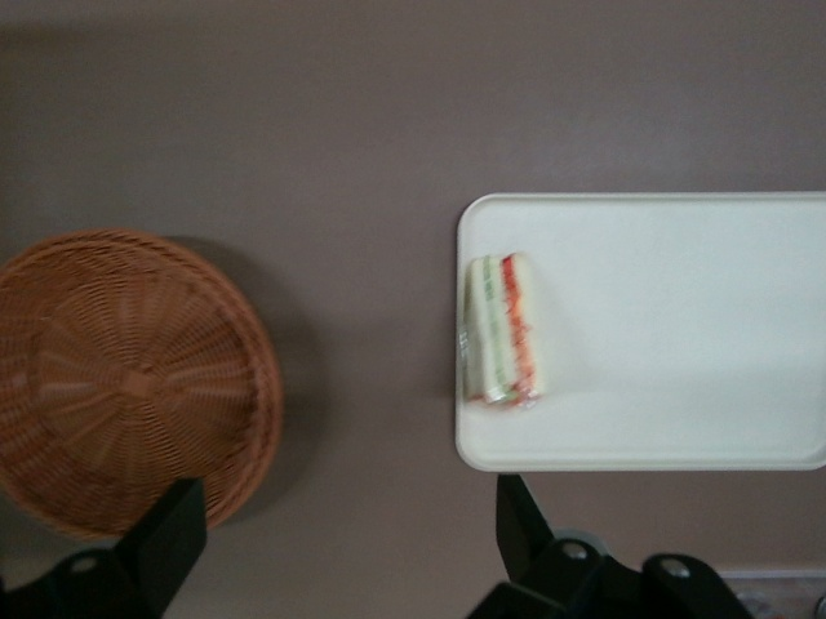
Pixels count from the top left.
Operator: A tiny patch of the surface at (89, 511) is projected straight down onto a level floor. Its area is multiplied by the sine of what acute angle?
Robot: 34°
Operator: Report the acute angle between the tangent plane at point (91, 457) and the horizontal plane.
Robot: 1°
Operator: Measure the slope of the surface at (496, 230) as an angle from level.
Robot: 0°
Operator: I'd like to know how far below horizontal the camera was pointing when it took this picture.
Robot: 82°
